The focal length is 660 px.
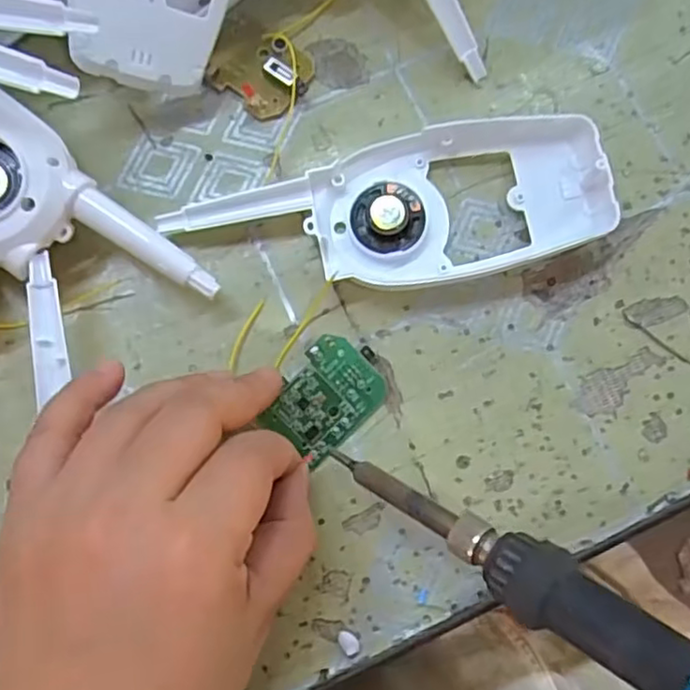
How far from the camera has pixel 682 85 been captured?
275mm

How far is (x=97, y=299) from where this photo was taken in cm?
25.5

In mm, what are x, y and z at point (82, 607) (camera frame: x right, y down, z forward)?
(-64, 64, 160)

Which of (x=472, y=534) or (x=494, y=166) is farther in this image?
(x=494, y=166)

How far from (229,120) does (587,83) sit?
5.88 inches

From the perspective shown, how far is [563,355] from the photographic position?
251mm

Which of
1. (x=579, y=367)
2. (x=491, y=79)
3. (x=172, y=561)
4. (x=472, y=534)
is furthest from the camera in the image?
(x=491, y=79)

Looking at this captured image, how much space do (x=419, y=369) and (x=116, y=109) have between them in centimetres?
16.3

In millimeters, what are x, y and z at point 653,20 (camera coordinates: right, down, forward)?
(132, -139, 282)

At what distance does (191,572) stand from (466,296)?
14.7cm

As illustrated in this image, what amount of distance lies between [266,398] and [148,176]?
0.109 m

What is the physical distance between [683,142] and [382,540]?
0.201m

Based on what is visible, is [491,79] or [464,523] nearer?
[464,523]

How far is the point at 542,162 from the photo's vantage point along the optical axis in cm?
25.9

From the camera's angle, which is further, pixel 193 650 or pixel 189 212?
pixel 189 212

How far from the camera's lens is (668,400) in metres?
0.248

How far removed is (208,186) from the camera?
0.263 m

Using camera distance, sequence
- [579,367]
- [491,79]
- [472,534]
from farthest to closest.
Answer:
[491,79]
[579,367]
[472,534]

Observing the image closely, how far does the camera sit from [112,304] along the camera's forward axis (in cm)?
25.6

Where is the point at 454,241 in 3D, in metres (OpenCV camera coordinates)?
(0.043, -0.041, 0.260)

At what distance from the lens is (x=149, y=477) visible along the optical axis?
174mm

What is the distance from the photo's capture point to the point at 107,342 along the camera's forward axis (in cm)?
25.2

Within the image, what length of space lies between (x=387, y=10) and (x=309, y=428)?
0.589 feet
